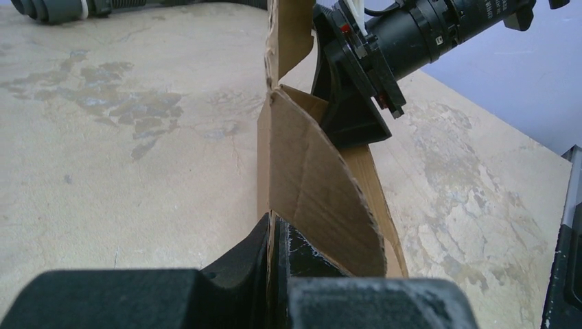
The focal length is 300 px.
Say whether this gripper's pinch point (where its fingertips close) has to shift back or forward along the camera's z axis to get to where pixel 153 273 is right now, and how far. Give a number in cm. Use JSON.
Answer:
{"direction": "back", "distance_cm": 11.4}

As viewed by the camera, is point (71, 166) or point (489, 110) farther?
point (489, 110)

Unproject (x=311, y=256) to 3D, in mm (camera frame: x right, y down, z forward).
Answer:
(5, 28, 93)

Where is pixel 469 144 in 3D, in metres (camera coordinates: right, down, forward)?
(0.273, -0.035, 0.461)

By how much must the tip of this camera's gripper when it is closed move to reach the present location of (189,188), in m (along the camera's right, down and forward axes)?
(-0.090, -0.004, 0.123)

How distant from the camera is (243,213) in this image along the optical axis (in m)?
0.269

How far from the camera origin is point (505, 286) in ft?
0.956

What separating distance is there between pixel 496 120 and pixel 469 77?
0.390ft

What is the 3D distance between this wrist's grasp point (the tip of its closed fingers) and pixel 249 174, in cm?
16.0

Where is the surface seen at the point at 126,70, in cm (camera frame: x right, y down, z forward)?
(-21.1, -12.0, 36.4)

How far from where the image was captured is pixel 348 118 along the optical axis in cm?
25.4

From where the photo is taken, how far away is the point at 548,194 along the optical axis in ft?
1.403

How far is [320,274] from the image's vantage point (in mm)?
79

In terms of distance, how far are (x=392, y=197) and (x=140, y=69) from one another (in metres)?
0.349

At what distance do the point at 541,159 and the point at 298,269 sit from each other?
23.17 inches

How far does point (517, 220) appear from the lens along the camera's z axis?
367mm

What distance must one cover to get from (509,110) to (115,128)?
686mm

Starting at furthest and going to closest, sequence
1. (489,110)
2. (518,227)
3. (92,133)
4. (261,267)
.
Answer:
(489,110), (518,227), (92,133), (261,267)

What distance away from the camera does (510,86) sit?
572 millimetres

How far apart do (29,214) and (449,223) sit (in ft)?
1.283

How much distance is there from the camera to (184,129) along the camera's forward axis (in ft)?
1.055

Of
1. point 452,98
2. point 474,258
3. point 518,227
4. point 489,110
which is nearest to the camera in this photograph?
point 474,258

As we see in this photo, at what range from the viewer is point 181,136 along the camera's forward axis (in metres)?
0.314

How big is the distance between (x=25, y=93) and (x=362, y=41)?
1.096 ft

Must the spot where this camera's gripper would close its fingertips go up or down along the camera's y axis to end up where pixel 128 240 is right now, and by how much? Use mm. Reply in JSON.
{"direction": "down", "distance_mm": 33}

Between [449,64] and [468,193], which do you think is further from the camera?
[449,64]

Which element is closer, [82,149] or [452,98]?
[82,149]
